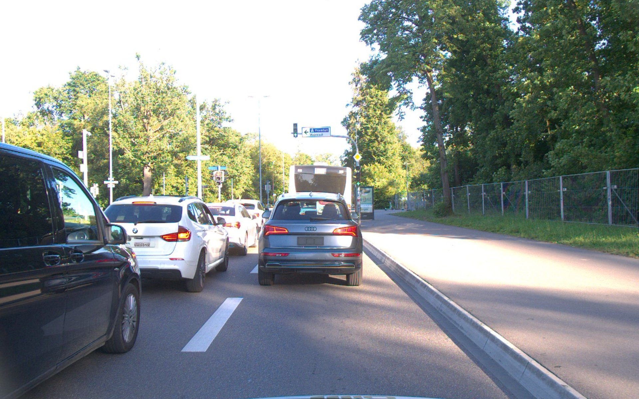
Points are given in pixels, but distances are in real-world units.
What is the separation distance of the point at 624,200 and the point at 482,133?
18.8 metres

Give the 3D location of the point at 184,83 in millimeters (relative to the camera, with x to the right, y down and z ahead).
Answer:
(-16387, -12516, 62751)

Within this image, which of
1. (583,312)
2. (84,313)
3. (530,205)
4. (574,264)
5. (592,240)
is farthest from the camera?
(530,205)

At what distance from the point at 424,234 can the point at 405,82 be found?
1761 cm

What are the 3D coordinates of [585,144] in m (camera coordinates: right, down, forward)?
(10.86, -2.04, 22.38)

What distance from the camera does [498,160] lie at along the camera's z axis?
33144 millimetres

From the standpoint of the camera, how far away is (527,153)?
29.2 meters

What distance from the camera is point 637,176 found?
18.9 m

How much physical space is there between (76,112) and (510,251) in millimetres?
72644

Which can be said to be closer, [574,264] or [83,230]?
[83,230]

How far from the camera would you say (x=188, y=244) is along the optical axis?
8.39 metres

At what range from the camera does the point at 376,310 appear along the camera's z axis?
7544 mm

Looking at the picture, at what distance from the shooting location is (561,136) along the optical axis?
2519 centimetres

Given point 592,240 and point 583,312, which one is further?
point 592,240

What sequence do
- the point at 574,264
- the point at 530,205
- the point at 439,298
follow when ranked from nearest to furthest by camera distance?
the point at 439,298, the point at 574,264, the point at 530,205

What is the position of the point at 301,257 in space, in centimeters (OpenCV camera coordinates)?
(-38, 95, 876)

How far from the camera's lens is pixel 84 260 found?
4.12 metres

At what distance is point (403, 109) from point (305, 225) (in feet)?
102

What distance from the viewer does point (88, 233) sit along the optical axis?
4.78 meters

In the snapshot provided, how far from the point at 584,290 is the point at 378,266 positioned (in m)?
5.49

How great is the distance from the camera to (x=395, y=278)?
10.5m

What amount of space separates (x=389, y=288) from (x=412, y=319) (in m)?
2.47

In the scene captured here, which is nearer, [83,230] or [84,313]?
[84,313]
